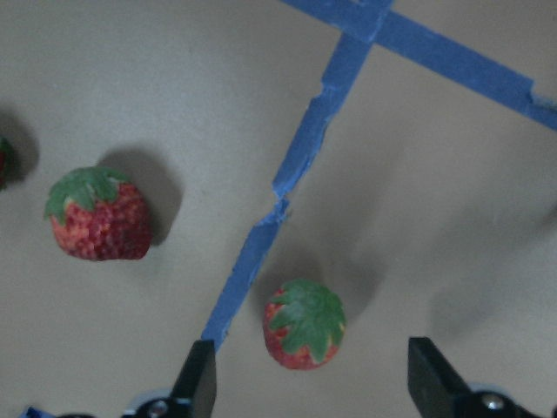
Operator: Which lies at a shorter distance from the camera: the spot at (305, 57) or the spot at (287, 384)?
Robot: the spot at (305, 57)
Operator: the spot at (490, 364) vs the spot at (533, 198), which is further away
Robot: the spot at (490, 364)
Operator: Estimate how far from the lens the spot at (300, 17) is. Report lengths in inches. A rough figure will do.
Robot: approx. 5 in
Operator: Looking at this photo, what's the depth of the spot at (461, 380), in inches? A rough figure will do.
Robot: approx. 5 in
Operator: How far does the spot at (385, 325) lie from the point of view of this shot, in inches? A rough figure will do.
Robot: approx. 6 in
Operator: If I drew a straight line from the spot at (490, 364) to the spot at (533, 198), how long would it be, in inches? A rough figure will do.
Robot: approx. 3 in
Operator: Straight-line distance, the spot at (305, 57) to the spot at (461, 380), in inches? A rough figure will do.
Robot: approx. 4 in
